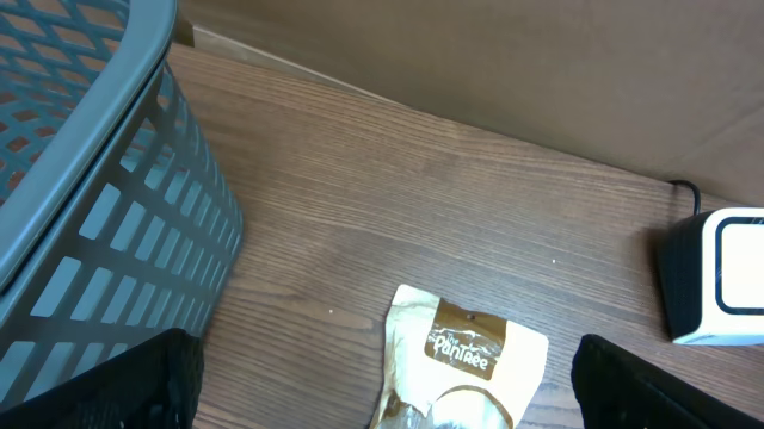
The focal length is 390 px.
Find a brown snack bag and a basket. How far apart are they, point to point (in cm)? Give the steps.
Brown snack bag: pixel (466, 358), depth ~ 35.6 cm
Basket: pixel (121, 213), depth ~ 18.7 cm
Difference in the image plane ~ 24.3 cm
Depth difference = 35.6 - 18.7 = 16.9 cm
Total distance = sqrt(difference in the image plane**2 + depth difference**2) = sqrt(24.3**2 + 16.9**2) = 29.6 cm
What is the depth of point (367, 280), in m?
0.41
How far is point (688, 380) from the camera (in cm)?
37.4
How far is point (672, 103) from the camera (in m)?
0.36
